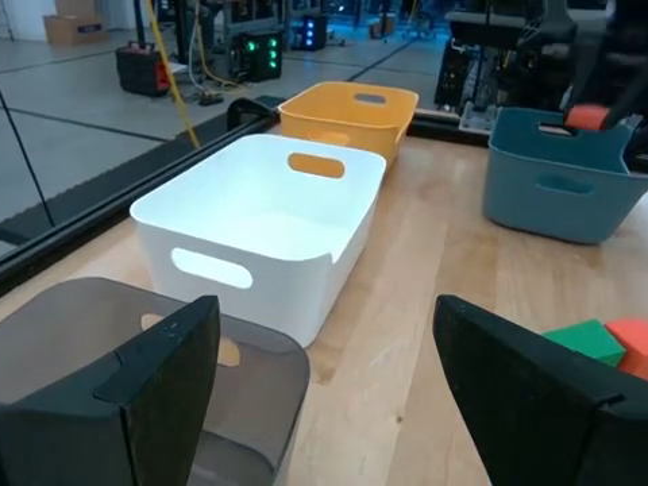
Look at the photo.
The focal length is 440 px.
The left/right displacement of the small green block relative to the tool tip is 18 cm to the right.
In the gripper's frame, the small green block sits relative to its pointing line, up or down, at 10 cm down.
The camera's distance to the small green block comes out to 28 cm.
